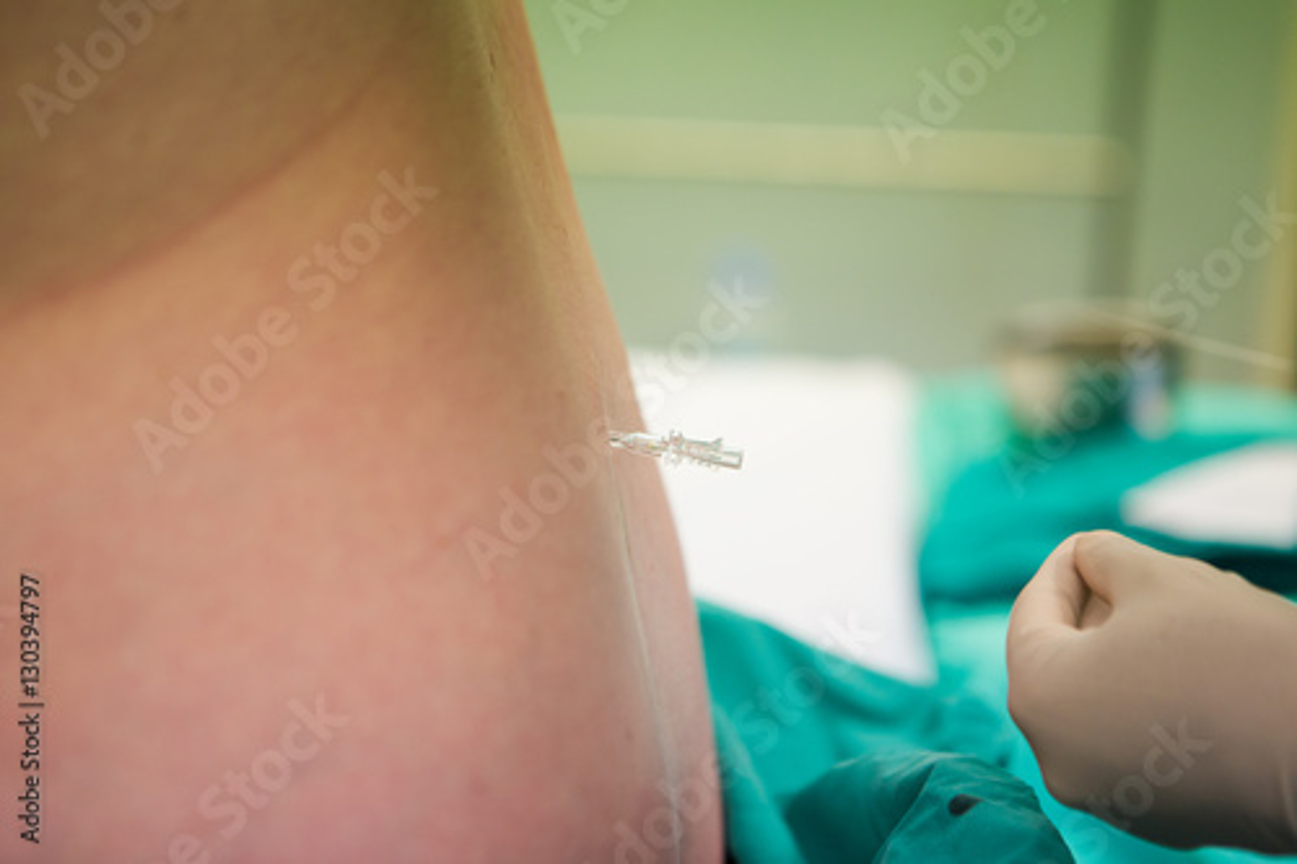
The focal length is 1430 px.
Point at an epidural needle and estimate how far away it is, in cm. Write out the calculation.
Location: (678, 450)
Opposite edges: (608, 439), (740, 457)
Size in the image = sqrt((740 - 608)**2 + (457 - 439)**2) = 133 px
Actual size ~ 3.8 cm
Distance = focal length * actual size / size in the image = 1430 * 3.8 / 133 = 40.9 cm
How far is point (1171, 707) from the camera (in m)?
0.34
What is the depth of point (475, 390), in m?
0.39
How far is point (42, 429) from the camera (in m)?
0.38
